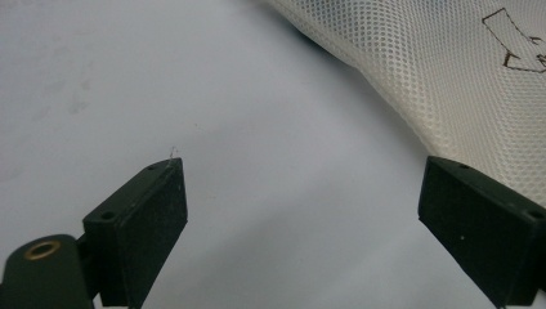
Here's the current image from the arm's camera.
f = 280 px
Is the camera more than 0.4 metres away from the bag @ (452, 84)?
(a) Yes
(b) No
b

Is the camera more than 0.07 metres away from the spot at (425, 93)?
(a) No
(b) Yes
b

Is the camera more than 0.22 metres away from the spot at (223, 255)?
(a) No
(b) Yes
a

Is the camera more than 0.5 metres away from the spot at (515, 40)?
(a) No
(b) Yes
a

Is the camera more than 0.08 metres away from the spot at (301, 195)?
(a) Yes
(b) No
a

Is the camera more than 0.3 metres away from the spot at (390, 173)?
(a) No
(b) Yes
a

